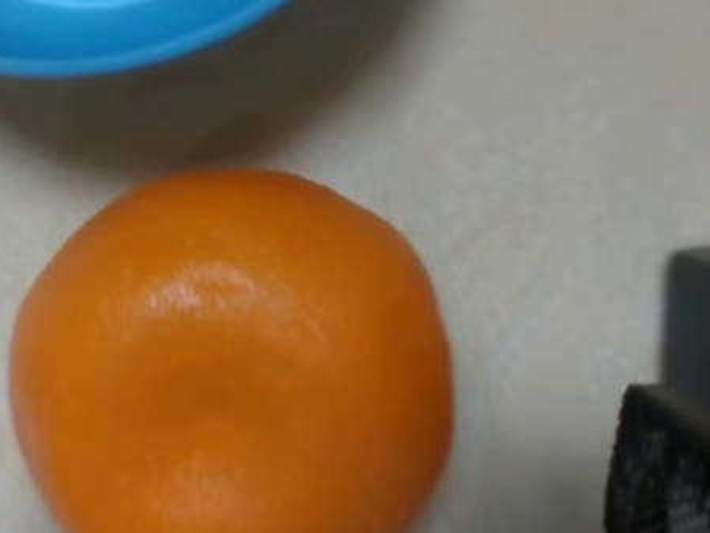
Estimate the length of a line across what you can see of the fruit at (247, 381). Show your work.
Real span ≈ 7.3 cm
Opposite edges: (11, 381), (451, 381)
Span in pixels = 451 − 11 = 440 px
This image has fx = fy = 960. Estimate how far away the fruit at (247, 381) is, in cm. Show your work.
Distance = focal length × real span / span in pixels = 960 × 7.3 / 440 = 15.9 cm
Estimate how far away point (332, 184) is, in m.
0.194
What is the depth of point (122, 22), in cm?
18.1
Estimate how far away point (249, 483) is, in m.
0.147
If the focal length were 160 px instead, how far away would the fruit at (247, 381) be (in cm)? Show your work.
Distance = focal length × real span / span in pixels = 160 × 7.3 / 440 = 2.7 cm
